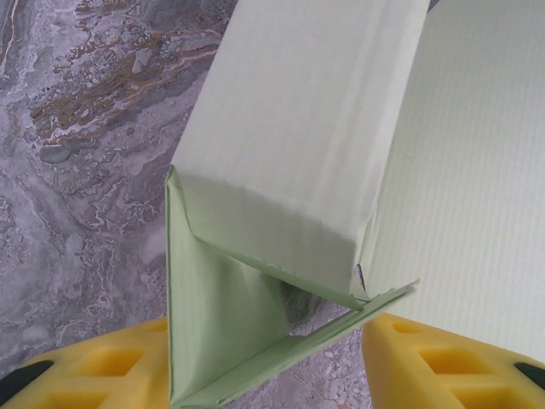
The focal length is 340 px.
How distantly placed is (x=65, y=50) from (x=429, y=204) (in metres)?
0.209

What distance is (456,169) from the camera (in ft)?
0.566

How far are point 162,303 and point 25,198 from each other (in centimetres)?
8.4

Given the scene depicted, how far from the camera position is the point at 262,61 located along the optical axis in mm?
69

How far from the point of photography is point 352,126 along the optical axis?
61mm

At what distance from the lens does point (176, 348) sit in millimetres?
63

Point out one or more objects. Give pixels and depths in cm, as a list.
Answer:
- paper box (298, 129): 6.3 cm

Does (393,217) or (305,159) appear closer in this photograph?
(305,159)

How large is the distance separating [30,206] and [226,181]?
0.145 metres

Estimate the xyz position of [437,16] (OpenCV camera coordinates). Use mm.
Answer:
(95, -112, 196)

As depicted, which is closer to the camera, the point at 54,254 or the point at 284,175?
the point at 284,175

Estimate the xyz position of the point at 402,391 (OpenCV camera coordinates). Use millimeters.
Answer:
(25, 37, 65)

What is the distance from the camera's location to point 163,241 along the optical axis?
15.7 cm

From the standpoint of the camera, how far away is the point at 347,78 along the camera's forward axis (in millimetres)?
65

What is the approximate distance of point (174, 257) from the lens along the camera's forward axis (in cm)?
6.3

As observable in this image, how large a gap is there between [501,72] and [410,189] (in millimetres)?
93

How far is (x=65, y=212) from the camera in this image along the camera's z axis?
0.158m

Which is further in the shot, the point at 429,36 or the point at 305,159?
the point at 429,36
